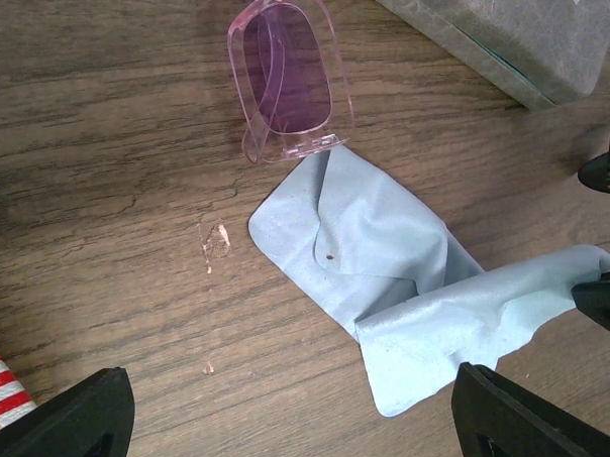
How far off are the gripper fingertips from the grey felt-like case at (541, 49)?
Answer: 21.4 cm
How far off are the gripper fingertips from the cloth at (350, 236)?
Answer: 12.1 cm
